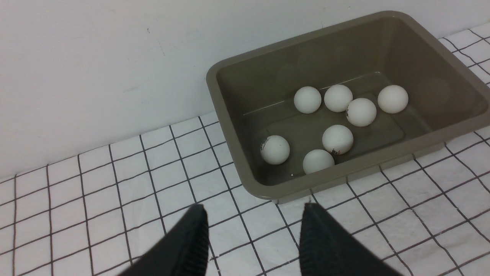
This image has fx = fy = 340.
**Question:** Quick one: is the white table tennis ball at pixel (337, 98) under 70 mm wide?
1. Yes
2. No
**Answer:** 1.

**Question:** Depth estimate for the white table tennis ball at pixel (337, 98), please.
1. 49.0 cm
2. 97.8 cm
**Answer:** 1.

